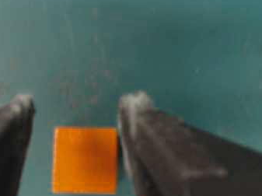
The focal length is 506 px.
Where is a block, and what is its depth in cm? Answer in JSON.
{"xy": [85, 161], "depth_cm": 19.3}
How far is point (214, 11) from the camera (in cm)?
22.6
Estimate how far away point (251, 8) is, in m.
0.226
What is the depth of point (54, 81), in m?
0.223
